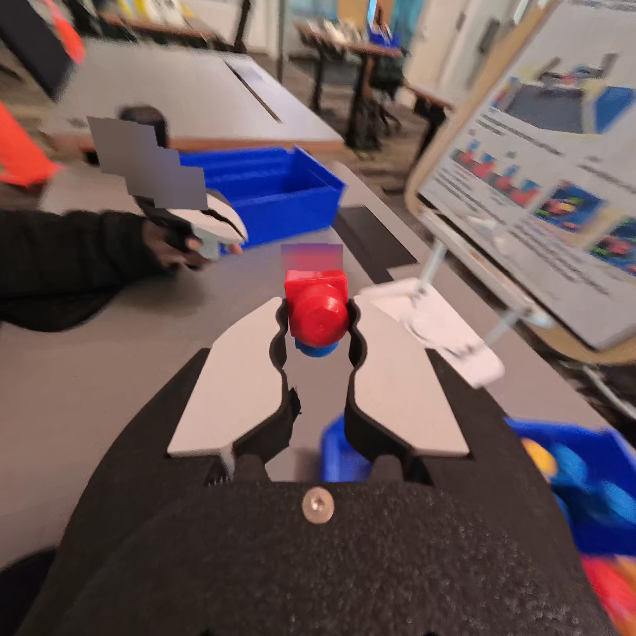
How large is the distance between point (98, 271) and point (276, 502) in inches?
18.15

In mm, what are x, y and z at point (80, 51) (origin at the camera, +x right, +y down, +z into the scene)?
(-947, -1063, 1066)

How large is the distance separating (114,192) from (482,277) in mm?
733

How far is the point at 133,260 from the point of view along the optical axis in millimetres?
382

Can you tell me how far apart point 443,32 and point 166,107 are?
5445 mm

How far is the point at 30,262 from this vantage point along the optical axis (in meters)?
0.34

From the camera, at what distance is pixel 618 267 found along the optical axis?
8.91 inches

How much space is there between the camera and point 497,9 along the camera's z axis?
3.58m

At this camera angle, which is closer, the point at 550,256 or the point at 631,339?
the point at 631,339

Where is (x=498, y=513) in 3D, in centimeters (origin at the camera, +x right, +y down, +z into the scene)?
(3.5, 3.8, 5.2)

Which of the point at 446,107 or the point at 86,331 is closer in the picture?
the point at 86,331

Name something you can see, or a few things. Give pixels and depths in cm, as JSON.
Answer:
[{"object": "dark sleeve", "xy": [69, 261], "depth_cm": 36.4}, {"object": "red block", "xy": [316, 309], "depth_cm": 11.6}]

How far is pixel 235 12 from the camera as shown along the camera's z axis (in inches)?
185.54

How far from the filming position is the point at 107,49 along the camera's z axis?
3.802ft

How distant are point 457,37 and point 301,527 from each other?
229.91 inches

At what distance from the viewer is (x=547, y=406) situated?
1.303 ft

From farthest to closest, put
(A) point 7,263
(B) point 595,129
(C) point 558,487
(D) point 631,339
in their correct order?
(A) point 7,263 > (C) point 558,487 > (B) point 595,129 > (D) point 631,339

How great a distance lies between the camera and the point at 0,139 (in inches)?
60.31
